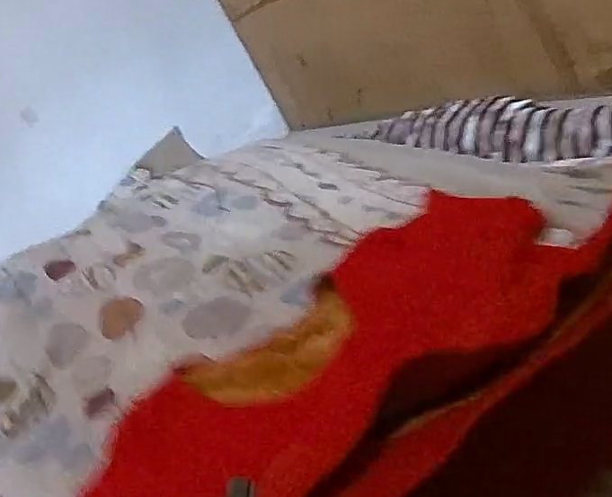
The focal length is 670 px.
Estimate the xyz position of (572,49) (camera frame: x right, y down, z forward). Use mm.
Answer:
(449, -344, 1029)

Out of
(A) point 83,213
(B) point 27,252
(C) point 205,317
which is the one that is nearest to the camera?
(C) point 205,317

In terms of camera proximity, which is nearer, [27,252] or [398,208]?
[398,208]

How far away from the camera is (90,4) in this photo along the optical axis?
5.288 ft

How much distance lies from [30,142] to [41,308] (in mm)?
925

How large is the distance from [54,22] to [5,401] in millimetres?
1200

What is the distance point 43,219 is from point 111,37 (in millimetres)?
512

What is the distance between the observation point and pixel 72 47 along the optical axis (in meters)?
1.598

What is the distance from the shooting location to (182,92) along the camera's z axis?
1756mm

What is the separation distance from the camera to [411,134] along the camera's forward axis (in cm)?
104.0

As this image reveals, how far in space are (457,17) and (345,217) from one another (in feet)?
2.052

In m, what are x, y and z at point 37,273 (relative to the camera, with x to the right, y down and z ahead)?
(-0.359, 0.028, 0.843)

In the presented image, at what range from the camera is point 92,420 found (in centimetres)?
60.5

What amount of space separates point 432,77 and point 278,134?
0.651m

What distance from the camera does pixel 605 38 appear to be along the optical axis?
3.154 feet

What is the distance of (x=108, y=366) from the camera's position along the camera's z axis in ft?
2.237

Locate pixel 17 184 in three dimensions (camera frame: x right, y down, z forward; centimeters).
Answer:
(-71.4, -17.4, 155.0)

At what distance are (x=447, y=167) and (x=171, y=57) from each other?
1.145m

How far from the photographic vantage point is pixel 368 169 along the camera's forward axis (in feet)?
2.848

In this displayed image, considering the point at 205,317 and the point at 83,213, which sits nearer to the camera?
the point at 205,317

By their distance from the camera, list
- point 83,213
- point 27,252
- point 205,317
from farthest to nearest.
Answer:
point 83,213 → point 27,252 → point 205,317

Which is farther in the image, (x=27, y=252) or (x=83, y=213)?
(x=83, y=213)

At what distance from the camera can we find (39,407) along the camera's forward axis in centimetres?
66.7
